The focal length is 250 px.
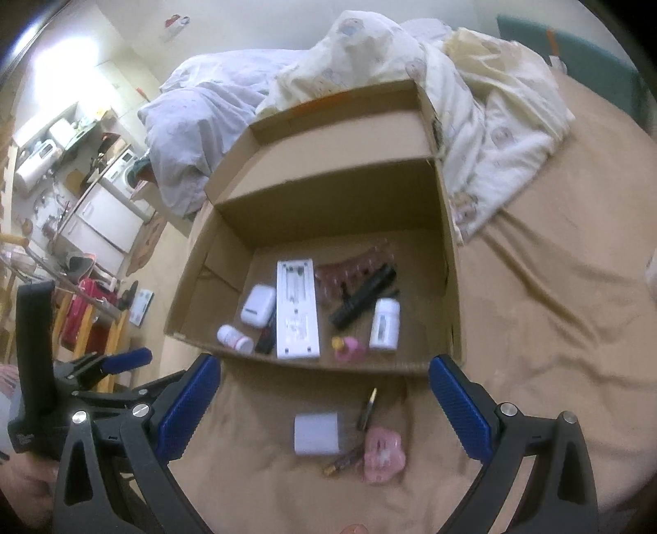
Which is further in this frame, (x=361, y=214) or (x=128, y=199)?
(x=128, y=199)

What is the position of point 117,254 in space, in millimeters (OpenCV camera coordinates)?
(-2080, -301, 1855)

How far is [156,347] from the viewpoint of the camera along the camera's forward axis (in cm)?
109.6

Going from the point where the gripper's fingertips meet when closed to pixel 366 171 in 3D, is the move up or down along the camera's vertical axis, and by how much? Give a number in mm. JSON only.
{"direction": "up", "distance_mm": 145}

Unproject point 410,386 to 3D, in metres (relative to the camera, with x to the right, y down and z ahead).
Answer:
(0.075, 0.090, 0.205)

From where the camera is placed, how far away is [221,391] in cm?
27.6

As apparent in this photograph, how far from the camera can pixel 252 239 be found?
35.6cm

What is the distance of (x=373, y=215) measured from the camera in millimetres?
276

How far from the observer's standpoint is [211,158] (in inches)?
20.51

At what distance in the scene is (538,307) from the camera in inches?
7.21

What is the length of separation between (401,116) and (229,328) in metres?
0.353

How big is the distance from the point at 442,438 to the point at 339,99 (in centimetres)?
43.4

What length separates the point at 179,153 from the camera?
1.422ft

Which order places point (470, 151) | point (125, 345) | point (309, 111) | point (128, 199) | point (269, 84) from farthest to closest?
point (128, 199) → point (125, 345) → point (269, 84) → point (309, 111) → point (470, 151)

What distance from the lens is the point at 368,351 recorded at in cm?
23.9

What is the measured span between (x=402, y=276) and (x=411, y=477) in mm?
202

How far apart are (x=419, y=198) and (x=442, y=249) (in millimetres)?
62

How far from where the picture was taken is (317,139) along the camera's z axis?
1.000 feet

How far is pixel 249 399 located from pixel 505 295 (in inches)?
11.66

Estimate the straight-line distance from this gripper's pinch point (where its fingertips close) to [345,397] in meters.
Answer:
0.118

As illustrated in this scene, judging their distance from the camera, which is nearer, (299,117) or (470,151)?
(470,151)

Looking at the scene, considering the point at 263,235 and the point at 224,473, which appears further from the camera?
the point at 263,235

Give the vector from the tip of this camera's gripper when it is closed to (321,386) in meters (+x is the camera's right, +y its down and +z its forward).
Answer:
(-0.006, 0.064, 0.108)

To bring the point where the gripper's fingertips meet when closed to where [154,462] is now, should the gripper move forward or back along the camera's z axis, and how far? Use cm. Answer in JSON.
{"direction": "back", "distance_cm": 8.8}

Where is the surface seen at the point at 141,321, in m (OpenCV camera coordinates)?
(-1.186, 0.231, 1.284)

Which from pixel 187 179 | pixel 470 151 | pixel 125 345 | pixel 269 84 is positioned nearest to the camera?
pixel 470 151
